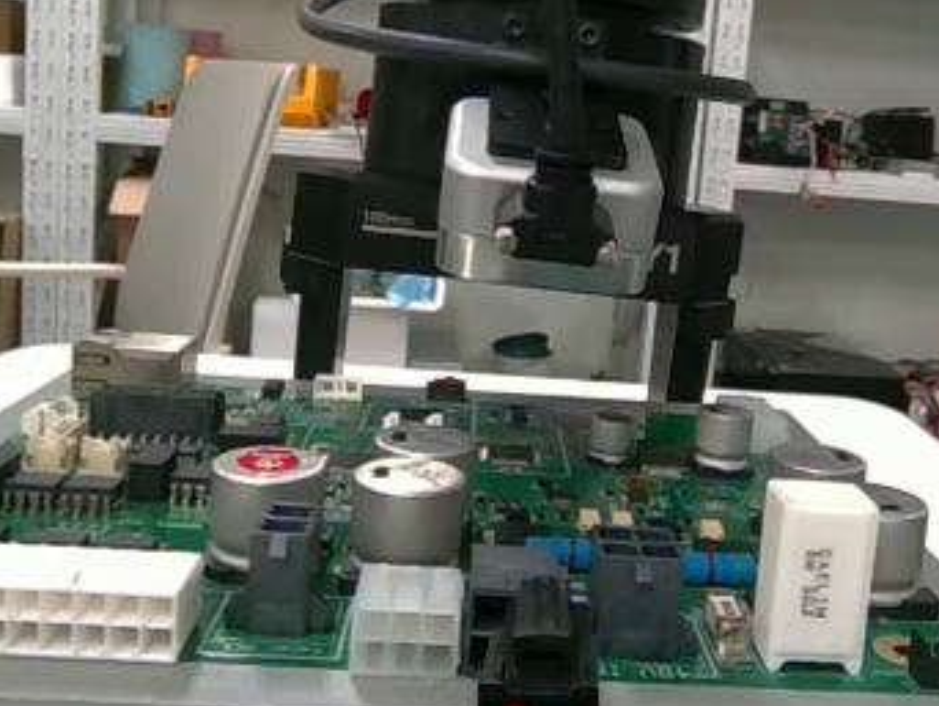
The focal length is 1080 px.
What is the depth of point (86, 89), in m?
2.340
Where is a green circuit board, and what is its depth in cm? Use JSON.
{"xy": [542, 468], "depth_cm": 23.8}
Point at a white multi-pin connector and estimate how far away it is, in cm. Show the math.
Position in the image: (75, 602)
Opposite edges: (61, 658), (66, 548)
Size in the image = sqrt((66 - 61)^2 + (658 - 548)^2) = 110 px
Real size ≈ 1.6 cm
Distance = focal length * real size / size in the image = 1080 * 1.6 / 110 = 15.7 cm
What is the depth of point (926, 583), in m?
0.192
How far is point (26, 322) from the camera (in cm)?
239.4
